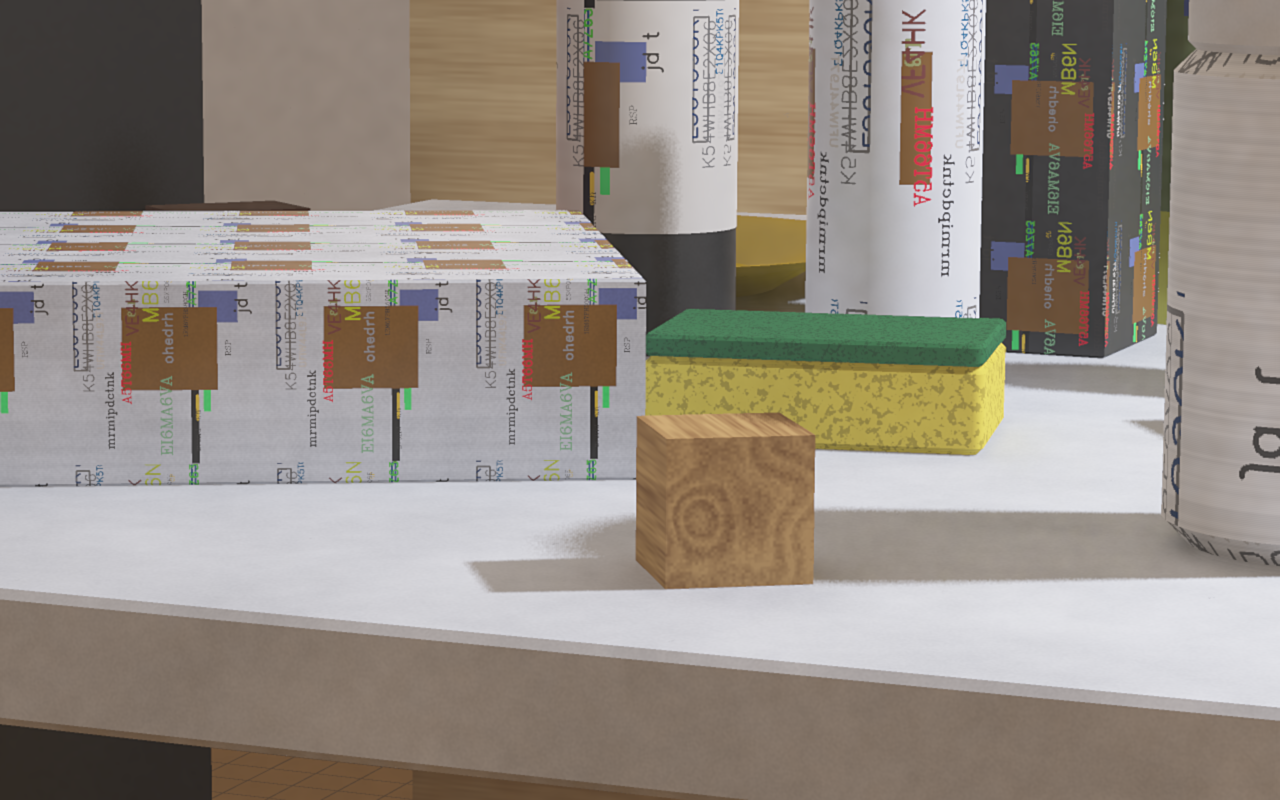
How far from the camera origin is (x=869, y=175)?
3.256 feet

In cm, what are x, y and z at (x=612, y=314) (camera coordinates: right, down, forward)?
(-0.7, -2.2, 84.6)

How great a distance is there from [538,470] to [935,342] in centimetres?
11.9

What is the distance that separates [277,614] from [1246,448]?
0.717 feet

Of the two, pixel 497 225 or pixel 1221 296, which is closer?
pixel 1221 296

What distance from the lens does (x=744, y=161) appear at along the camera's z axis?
1591 mm

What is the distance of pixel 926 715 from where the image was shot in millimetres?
639

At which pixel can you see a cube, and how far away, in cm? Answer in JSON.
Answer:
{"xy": [725, 500], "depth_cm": 71.7}

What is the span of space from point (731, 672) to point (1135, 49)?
49.7cm

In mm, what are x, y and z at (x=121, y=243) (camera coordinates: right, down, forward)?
(-144, -43, 924)

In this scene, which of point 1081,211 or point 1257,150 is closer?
point 1257,150

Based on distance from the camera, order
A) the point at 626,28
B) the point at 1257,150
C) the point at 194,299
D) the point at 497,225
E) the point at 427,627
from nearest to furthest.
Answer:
1. the point at 427,627
2. the point at 1257,150
3. the point at 194,299
4. the point at 497,225
5. the point at 626,28

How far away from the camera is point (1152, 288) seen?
3.730 feet

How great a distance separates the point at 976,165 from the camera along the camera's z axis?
1005 mm

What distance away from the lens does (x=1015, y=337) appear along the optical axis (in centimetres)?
109.8

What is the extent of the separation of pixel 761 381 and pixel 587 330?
0.242 ft

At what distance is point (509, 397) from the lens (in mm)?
846

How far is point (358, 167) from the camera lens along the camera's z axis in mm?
4442
